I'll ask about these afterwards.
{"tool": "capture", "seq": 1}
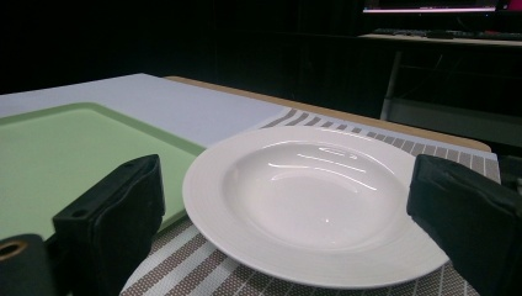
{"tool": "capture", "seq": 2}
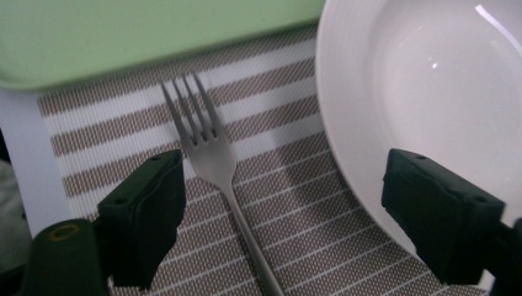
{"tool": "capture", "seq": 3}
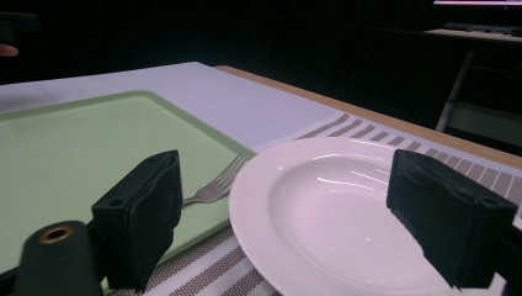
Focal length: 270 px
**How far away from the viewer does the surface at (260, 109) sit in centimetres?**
47.1

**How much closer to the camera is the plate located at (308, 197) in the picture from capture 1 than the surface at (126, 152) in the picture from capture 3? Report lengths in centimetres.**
7.7

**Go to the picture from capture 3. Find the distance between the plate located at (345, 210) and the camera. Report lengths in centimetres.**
24.0

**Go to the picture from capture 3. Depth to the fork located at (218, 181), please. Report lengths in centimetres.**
27.5

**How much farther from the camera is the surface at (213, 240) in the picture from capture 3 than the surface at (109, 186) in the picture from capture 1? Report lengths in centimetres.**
14.3

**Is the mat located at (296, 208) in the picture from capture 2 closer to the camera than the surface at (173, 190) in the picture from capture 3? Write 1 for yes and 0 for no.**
0

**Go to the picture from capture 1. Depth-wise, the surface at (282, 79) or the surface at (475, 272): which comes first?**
surface at (475, 272)

